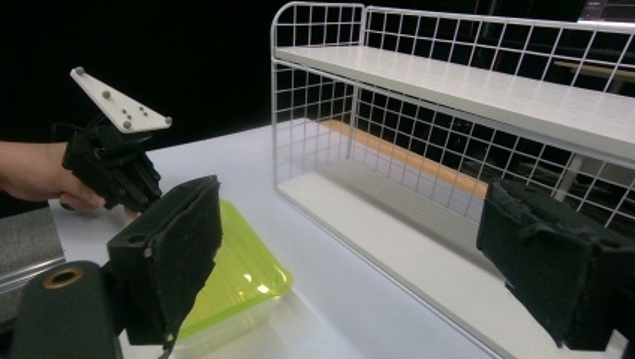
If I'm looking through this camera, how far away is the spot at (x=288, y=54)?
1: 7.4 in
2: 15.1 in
2
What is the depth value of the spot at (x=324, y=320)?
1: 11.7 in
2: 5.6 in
1
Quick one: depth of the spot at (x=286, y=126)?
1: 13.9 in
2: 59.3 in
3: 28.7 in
3
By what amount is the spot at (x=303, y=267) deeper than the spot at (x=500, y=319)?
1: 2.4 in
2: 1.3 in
1
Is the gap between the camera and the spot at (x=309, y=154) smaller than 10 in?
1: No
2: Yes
1
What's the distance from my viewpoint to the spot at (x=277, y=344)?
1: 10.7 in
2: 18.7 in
1
